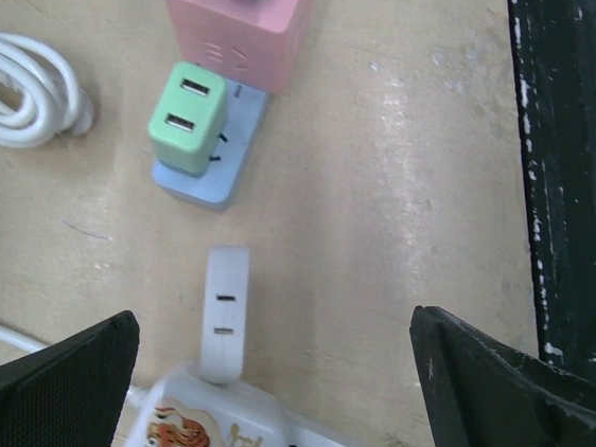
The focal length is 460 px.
From the end effector fingertips to the green USB charger plug located at column 188, row 120 it is 4.1 inches.
To center on the pink socket cube, the arm must translate left.
The approach depth from the fingertips to the pink socket cube is about 5.0 inches.
The side-to-side move that centers the gripper on the bright blue plug located at column 207, row 191 is 1.8 inches to the left.
Relative to the camera, the bright blue plug located at column 207, row 191 sits at a depth of 9.6 inches.
